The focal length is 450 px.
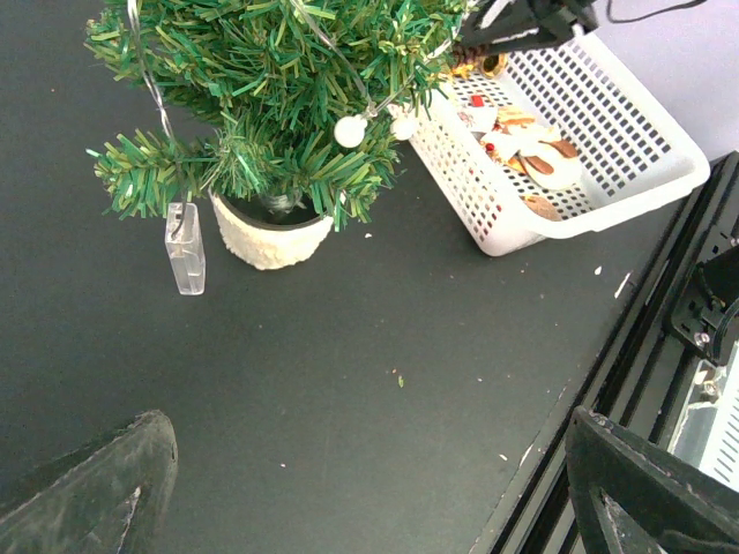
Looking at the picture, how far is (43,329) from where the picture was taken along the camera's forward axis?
312 millimetres

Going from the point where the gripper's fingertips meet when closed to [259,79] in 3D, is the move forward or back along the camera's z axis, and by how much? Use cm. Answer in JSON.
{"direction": "forward", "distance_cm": 9.8}

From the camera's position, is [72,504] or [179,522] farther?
[179,522]

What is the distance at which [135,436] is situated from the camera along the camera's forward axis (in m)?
0.081

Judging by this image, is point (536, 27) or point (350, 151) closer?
point (350, 151)

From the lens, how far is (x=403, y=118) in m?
0.239

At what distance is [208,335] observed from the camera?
339 millimetres

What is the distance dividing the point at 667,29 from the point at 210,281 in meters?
0.725

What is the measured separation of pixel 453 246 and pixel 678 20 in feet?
1.727

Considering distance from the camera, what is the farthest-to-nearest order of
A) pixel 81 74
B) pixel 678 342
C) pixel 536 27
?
pixel 678 342 → pixel 81 74 → pixel 536 27

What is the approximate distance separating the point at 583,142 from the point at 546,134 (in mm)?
46

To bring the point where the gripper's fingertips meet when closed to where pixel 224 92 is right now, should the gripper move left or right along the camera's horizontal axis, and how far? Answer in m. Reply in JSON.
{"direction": "left", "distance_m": 0.066}

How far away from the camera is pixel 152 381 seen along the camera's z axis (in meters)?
0.314

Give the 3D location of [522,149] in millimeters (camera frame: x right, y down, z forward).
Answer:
(170, -147, 505)

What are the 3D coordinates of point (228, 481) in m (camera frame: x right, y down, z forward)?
(-0.094, 0.133, 0.297)

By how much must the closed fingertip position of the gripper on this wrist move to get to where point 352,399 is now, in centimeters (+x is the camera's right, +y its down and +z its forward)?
(-1.4, 5.8, 24.8)

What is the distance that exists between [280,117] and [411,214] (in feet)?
0.801

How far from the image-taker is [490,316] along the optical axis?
41.3 cm

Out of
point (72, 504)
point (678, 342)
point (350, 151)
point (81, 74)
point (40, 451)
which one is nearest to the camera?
point (72, 504)

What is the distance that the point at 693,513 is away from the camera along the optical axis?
0.191ft

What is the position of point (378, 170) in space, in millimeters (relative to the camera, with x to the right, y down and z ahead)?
(4, -58, 239)

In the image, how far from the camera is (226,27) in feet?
0.605

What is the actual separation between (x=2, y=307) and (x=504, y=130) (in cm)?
49.6

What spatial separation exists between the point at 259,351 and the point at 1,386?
16.4 cm

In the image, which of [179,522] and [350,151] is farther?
[179,522]

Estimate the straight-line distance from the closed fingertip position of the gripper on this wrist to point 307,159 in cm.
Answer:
18.4

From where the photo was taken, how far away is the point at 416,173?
1.561ft
